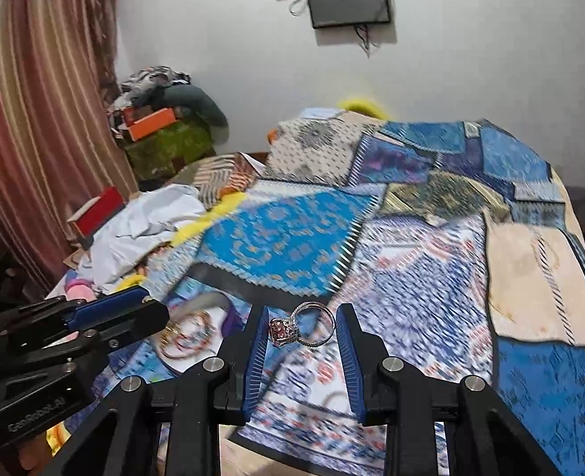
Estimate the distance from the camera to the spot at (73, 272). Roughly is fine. 0.76 metres or so.
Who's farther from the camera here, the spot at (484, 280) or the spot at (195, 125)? The spot at (195, 125) is the farther one.
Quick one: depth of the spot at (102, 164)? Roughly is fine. That's 1.46 metres.
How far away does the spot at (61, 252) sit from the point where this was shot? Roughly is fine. I'd say 1.28 metres.
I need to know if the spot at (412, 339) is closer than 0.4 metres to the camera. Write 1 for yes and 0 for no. 1
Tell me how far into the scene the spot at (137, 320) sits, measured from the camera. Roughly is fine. The depth is 0.12 metres.
